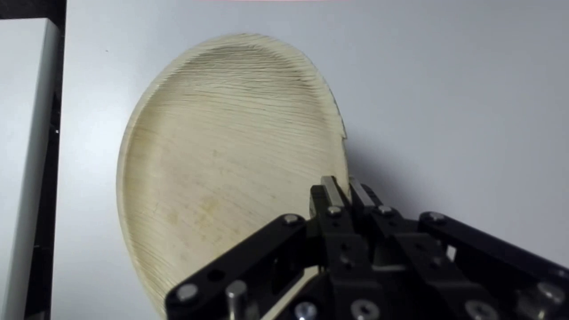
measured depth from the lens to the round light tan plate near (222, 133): 8.6 inches
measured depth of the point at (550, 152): 13.2 inches
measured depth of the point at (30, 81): 13.2 inches
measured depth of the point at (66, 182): 12.9 inches
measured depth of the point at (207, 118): 8.8 inches
